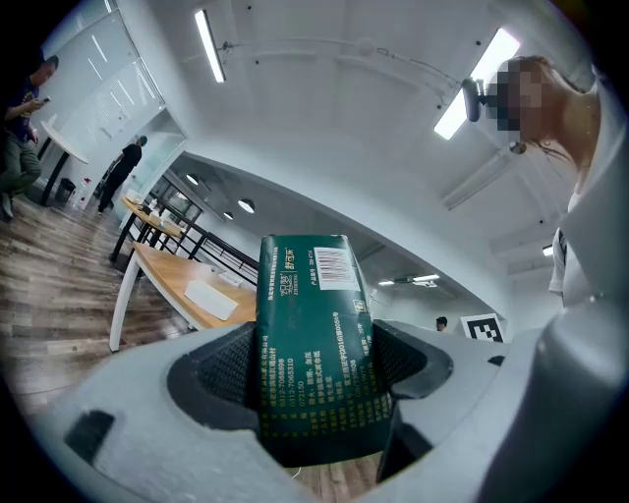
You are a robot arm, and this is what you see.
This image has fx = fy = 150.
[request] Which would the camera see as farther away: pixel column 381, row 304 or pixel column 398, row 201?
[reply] pixel column 381, row 304
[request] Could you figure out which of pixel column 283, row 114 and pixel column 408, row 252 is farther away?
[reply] pixel column 283, row 114
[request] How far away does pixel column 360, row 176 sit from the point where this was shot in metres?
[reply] about 2.19m
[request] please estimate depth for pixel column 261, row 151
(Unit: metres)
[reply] about 2.26m
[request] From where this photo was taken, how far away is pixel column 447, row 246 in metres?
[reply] about 2.00m
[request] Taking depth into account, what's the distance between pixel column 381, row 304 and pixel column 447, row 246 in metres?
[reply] about 6.05m
